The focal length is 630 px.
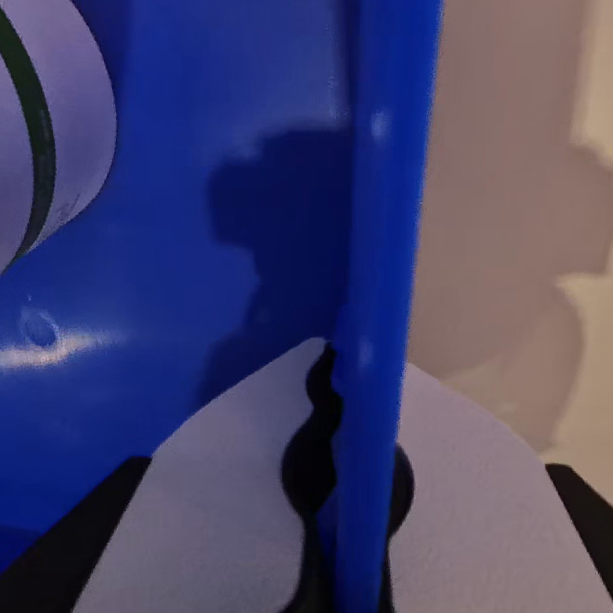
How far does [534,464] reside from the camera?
3.51 inches

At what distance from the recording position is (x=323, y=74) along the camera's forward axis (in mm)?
141

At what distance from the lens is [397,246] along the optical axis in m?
0.064

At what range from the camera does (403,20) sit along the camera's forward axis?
0.189 feet

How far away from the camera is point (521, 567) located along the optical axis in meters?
0.071

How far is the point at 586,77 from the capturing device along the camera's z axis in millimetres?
132

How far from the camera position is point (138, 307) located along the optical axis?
176 mm
